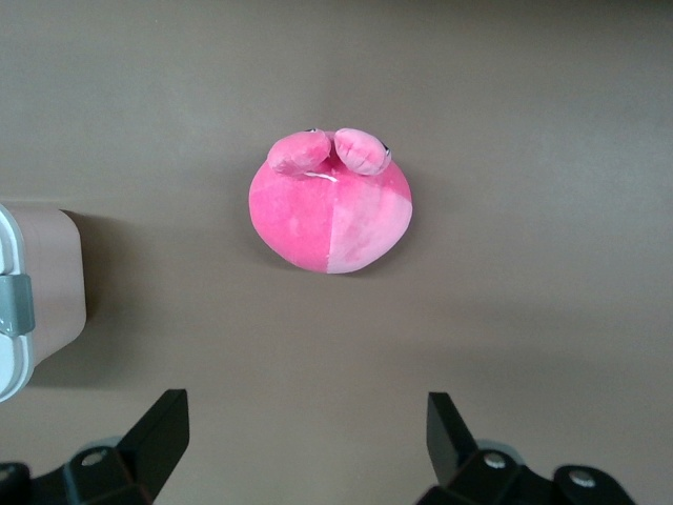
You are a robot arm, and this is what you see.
Depth estimate for the box, please. I need it in meters. Number only. It may not be in the frame, in which case answer "n/a".
0.434
Can the camera see the toy right now? (yes/no)
Yes.
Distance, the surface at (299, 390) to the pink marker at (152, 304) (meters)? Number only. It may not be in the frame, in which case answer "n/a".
n/a
